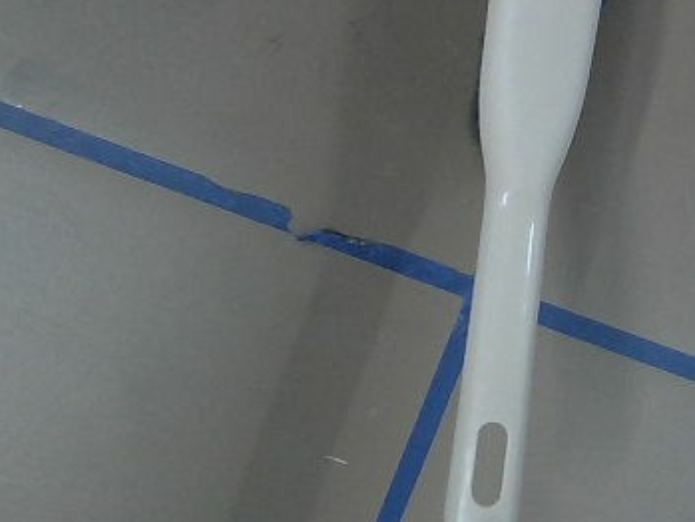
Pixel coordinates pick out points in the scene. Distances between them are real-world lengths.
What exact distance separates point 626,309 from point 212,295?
0.174 m

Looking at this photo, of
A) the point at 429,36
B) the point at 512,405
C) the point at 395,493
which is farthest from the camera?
the point at 395,493

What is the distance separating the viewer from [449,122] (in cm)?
37.3

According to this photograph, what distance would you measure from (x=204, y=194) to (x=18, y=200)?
0.076 m

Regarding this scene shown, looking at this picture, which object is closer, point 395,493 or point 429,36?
point 429,36

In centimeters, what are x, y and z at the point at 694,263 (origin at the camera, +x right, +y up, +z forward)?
(14.5, -0.1, 37.6)

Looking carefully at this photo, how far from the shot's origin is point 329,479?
397 mm

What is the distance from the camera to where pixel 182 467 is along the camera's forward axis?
0.400 m

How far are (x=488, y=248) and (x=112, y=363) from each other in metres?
0.173

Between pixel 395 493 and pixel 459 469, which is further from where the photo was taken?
pixel 395 493

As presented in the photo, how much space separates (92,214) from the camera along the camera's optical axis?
15.17 inches

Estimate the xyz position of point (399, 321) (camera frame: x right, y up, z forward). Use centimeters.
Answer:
(2.2, -2.6, 38.6)

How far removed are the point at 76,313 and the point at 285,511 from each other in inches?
4.81

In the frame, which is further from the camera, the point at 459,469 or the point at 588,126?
the point at 588,126

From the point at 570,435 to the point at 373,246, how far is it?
118 mm

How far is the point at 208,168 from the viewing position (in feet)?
1.248

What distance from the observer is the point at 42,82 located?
0.379 m

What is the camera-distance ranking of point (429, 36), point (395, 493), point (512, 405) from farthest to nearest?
point (395, 493) → point (429, 36) → point (512, 405)

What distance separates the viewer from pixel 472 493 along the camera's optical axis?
0.306 metres

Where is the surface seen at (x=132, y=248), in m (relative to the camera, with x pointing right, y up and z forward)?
(-0.088, 0.005, 0.387)

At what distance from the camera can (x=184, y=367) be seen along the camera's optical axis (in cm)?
39.3

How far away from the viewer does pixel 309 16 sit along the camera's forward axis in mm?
370

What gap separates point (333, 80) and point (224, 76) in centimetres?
4.4
